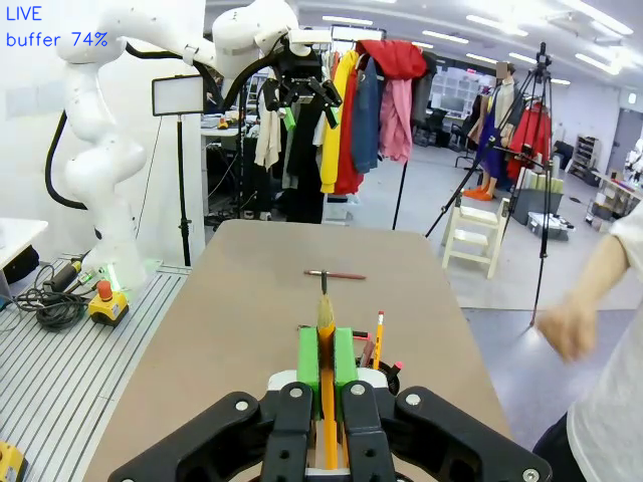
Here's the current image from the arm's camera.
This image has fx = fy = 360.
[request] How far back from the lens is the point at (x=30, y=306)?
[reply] 74 centimeters, roughly.
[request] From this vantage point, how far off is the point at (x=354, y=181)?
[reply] I'd say 203 centimeters.
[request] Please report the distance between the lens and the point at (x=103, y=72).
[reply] Looks like 132 centimeters.
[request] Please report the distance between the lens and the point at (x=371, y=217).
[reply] It's roughly 358 centimeters from the lens.
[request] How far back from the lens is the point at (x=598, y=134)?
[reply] 540 centimeters, roughly.
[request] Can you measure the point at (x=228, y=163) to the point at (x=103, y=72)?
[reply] 219 centimeters or so.
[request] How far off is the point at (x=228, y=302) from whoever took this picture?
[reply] Somewhere near 71 centimeters.
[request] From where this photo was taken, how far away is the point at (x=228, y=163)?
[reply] Roughly 351 centimeters.
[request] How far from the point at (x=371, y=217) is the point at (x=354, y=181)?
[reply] Just about 159 centimeters.
